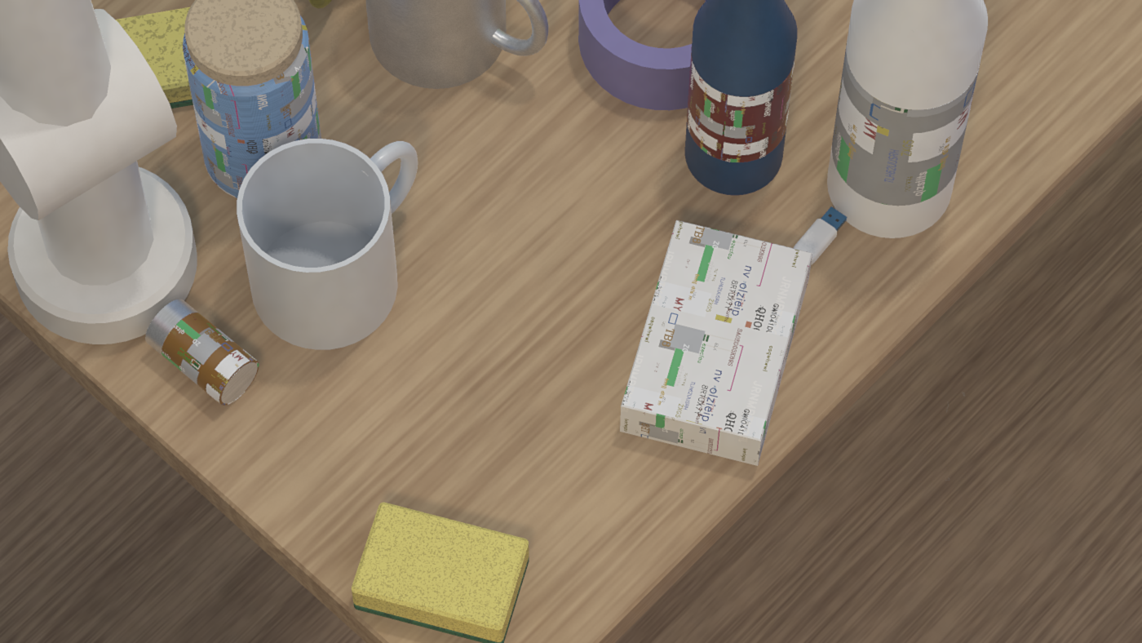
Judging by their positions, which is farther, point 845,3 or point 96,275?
point 845,3

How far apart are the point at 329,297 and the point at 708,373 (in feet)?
0.730

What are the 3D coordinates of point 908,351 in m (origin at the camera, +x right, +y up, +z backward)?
(0.309, -0.027, -2.989)

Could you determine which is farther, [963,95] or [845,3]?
[845,3]

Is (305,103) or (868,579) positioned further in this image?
(868,579)

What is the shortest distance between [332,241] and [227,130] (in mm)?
105

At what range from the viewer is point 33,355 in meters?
2.985

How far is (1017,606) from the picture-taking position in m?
2.875

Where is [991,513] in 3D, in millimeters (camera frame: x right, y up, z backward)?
(375, -171, -2915)

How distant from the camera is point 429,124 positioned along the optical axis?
2000mm

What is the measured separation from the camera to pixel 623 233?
77.37 inches

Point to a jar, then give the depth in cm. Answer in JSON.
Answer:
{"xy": [248, 82], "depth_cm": 185.1}

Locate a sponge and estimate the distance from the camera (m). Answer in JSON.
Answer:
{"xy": [440, 574], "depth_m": 1.833}

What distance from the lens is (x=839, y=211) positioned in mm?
1969

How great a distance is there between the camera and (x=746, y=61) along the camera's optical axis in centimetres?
184.8

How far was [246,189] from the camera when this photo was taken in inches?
73.66

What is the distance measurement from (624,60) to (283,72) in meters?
0.223

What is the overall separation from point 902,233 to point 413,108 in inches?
12.15

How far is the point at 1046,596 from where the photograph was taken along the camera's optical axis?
9.446 feet
